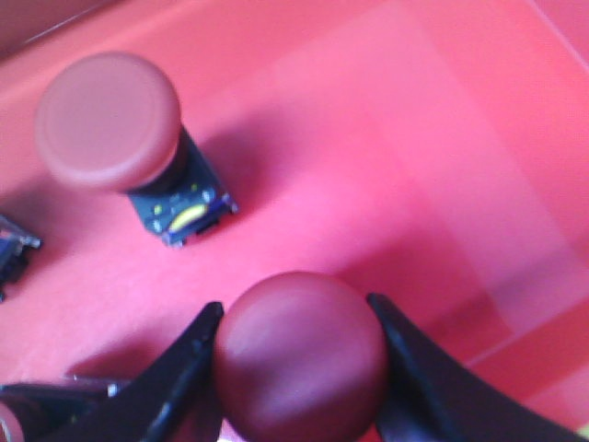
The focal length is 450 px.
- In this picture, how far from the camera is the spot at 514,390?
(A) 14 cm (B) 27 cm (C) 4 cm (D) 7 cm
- A
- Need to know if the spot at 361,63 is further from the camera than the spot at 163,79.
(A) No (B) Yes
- B
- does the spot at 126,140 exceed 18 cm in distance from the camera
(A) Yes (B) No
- B
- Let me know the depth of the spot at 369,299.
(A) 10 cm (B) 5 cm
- A
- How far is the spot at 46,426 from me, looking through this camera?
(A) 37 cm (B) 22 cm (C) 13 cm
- C
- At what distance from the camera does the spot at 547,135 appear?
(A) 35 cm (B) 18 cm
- B
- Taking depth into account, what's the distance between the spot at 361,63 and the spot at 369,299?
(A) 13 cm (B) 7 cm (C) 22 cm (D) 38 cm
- A
